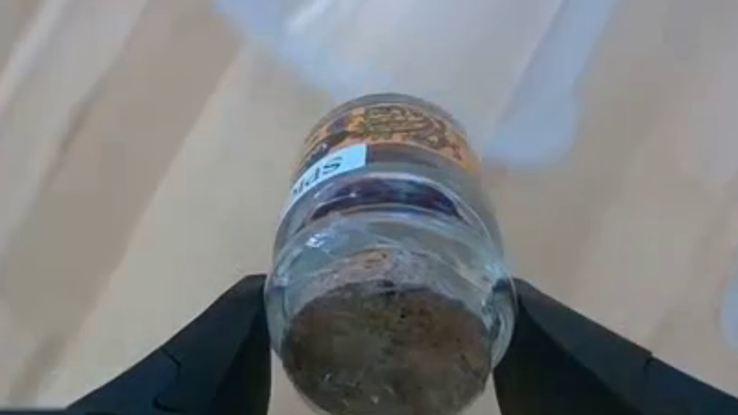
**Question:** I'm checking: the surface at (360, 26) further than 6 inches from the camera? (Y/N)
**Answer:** Y

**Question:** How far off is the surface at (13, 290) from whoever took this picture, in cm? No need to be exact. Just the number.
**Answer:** 27

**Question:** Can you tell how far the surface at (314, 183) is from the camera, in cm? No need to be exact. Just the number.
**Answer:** 10

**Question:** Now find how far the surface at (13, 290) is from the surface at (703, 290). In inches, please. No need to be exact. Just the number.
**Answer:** 13

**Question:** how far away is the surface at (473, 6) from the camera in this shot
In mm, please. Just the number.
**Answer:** 284

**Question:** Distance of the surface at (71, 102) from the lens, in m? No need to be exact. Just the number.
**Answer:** 0.27

